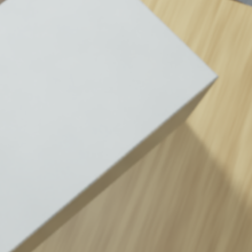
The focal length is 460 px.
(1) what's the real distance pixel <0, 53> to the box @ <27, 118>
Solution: 36 millimeters
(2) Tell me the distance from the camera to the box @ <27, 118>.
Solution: 208 millimeters
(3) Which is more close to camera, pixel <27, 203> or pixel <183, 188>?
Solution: Pixel <27, 203>
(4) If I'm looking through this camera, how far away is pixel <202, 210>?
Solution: 290 millimeters
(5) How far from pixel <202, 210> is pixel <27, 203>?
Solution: 125 millimeters
